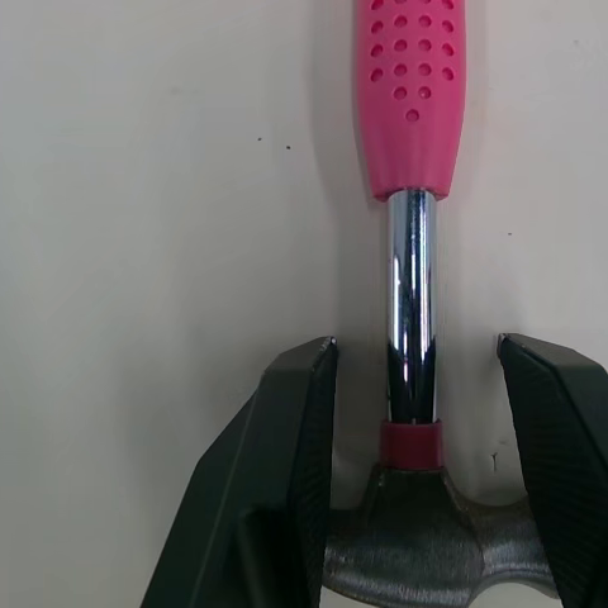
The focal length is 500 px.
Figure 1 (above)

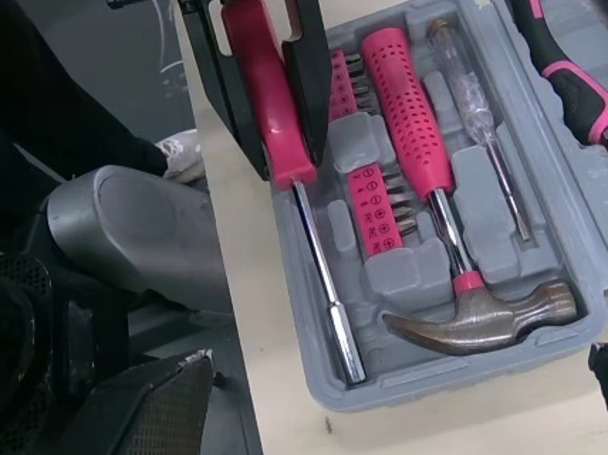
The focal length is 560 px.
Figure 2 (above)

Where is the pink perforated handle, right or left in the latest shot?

right

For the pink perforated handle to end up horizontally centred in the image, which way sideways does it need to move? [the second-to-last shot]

left

